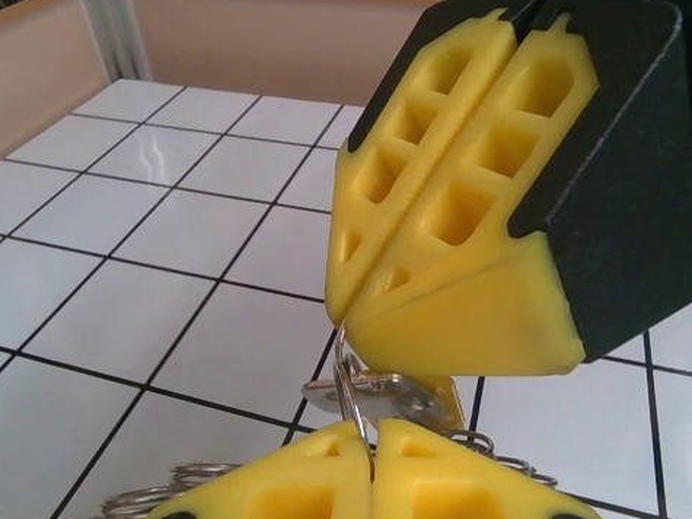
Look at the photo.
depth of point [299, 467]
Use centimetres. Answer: ~7.6 centimetres
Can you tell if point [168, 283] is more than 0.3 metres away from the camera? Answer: yep
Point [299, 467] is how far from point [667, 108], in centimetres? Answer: ~7.2 centimetres
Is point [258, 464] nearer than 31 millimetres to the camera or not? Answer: nope
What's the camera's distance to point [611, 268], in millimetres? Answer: ~91 millimetres
